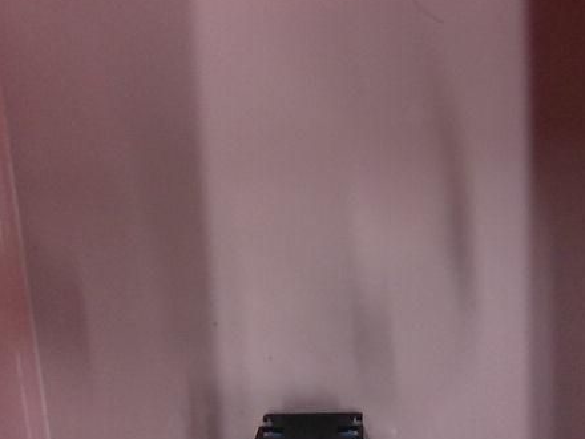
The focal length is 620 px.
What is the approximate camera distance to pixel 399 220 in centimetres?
18.6

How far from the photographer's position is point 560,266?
18.4 cm

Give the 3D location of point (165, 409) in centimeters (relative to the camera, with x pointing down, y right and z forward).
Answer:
(6.1, -4.1, 19.9)

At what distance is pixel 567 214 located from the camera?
182 mm

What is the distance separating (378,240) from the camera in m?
0.19

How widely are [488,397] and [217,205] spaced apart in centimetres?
10.5

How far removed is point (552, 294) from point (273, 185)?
3.64 inches

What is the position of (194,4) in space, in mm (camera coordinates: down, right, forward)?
(-62, -28, 183)

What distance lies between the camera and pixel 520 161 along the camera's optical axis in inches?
7.12

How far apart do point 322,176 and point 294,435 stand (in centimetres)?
7.8

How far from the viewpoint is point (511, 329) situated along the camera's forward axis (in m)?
0.19

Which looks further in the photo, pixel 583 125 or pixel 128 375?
pixel 128 375

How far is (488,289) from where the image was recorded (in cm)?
18.7

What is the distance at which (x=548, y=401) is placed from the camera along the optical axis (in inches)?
7.46

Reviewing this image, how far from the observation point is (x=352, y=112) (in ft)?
0.60

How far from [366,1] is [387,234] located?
68 mm

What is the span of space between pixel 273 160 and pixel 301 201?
15 mm

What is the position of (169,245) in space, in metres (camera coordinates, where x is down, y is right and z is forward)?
(0.008, -0.038, 0.192)

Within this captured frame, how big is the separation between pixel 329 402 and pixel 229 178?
0.08 metres
